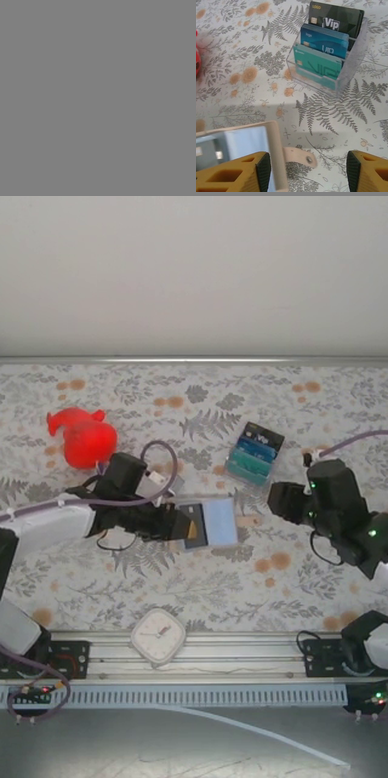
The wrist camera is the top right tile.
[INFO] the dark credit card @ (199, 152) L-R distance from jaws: 14.2 cm to the left
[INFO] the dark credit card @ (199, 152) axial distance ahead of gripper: 9.1 cm
